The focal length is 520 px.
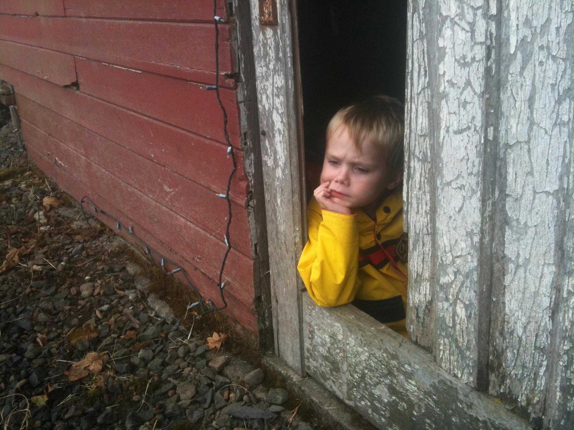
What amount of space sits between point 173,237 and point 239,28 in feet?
4.95

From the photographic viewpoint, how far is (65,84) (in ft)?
12.8

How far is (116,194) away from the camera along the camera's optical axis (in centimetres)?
379

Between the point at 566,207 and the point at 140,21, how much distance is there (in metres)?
2.31

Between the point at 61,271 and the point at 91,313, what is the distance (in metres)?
0.66

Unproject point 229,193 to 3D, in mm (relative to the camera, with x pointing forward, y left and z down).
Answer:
(2404, 268, -102)

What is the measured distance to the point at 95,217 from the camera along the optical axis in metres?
4.50

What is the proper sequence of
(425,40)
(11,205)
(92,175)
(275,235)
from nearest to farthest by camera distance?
(425,40) < (275,235) < (92,175) < (11,205)

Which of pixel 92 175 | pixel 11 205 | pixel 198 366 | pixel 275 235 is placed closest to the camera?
pixel 275 235

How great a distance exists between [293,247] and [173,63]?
1.10m

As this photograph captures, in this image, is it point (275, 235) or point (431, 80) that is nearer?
point (431, 80)

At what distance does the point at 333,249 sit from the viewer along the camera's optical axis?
1918 millimetres

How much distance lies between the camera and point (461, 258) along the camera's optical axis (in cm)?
143

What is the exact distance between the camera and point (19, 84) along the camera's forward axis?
5.21m

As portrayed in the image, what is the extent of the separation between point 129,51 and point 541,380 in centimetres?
257

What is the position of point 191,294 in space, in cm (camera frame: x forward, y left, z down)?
(318, 59, 49)

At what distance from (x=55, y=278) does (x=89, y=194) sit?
0.92 metres

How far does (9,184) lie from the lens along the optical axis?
5.43 m

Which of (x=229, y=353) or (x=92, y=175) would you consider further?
(x=92, y=175)

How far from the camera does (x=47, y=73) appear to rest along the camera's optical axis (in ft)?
14.0

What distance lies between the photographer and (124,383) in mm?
2645

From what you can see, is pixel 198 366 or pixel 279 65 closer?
pixel 279 65

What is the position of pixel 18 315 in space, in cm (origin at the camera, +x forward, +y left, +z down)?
(329, 170, 64)
